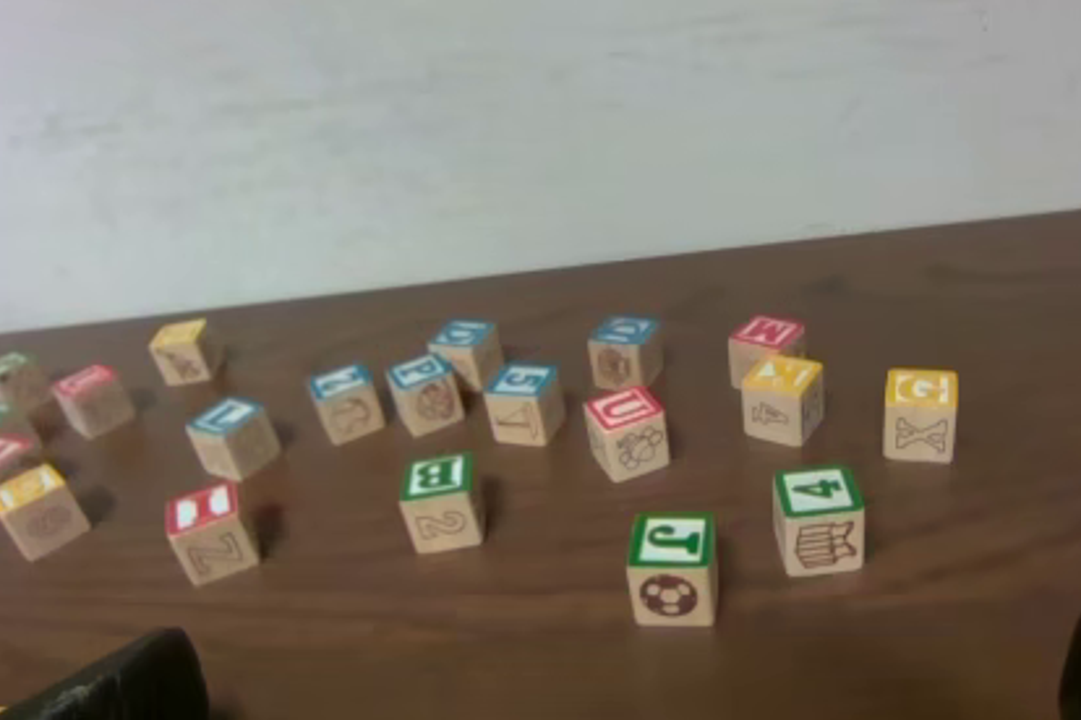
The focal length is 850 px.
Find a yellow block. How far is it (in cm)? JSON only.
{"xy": [917, 387], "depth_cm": 37.7}
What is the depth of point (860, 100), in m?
0.564
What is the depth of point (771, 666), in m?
0.299
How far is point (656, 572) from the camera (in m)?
0.308
